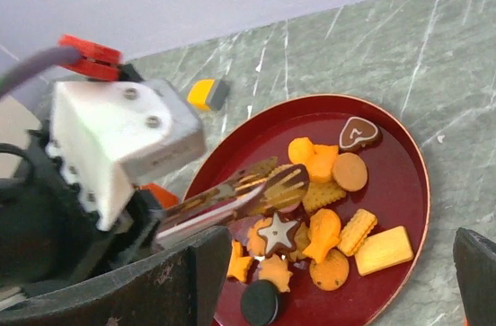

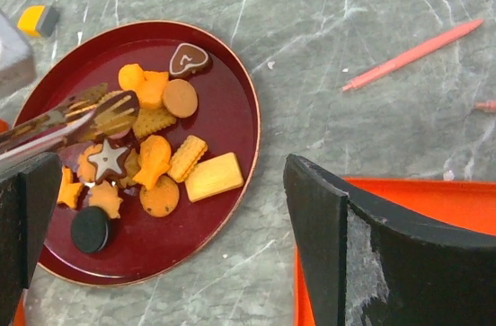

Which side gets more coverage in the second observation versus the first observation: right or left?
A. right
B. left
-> A
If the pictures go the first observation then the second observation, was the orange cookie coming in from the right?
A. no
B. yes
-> B
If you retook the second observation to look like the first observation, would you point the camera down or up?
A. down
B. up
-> B
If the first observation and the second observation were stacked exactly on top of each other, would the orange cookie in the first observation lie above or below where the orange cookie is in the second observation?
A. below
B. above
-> A
